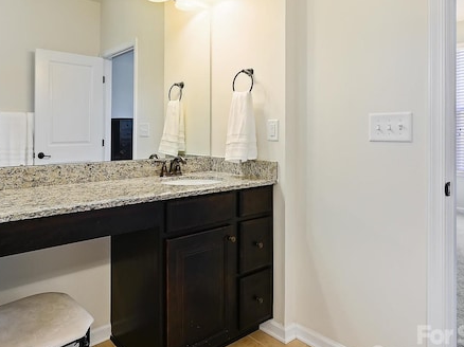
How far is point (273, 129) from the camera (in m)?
1.95
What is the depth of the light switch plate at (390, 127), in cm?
158.6
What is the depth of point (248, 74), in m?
2.09
